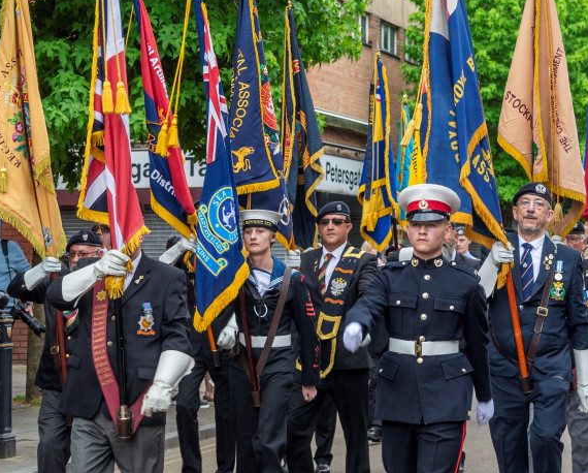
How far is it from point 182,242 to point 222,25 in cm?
558

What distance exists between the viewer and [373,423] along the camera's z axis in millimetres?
11908

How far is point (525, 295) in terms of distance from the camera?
7.16m

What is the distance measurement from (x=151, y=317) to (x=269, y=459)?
4.92ft

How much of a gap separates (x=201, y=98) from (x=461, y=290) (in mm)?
7644

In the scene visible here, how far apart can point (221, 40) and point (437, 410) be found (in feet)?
25.0

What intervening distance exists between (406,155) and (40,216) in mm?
9416

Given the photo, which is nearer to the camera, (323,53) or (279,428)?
(279,428)

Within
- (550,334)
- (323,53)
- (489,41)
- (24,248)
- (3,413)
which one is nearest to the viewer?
(550,334)

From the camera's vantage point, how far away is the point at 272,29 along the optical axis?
43.9 ft

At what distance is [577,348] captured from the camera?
7.15 metres

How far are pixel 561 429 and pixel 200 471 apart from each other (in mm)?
2977

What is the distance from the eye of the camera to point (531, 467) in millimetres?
7467

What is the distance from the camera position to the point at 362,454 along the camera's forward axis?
26.7 feet

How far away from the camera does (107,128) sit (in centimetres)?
671

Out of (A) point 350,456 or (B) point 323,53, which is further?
(B) point 323,53

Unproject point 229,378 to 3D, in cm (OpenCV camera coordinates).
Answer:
(-41, 90, 748)

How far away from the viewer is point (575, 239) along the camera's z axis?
367 inches

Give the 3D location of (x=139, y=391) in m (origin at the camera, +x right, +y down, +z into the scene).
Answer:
(-0.80, 0.80, 6.06)

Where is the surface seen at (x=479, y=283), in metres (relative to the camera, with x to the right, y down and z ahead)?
(0.94, 0.24, 6.03)

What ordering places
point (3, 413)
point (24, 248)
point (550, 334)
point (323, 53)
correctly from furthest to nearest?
point (24, 248) → point (323, 53) → point (3, 413) → point (550, 334)

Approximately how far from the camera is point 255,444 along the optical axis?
7.21m
